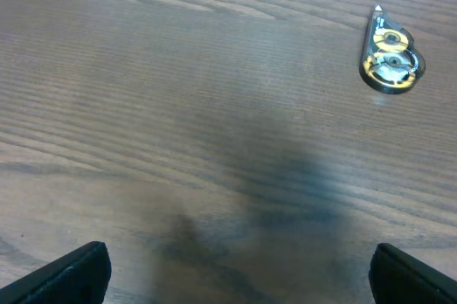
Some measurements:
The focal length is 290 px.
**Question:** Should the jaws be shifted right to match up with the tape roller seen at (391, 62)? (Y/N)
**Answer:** Y

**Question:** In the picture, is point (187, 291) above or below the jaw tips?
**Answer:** below

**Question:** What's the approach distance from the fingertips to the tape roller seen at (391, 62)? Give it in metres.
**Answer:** 0.165 metres

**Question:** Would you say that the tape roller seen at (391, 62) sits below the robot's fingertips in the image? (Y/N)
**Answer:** N

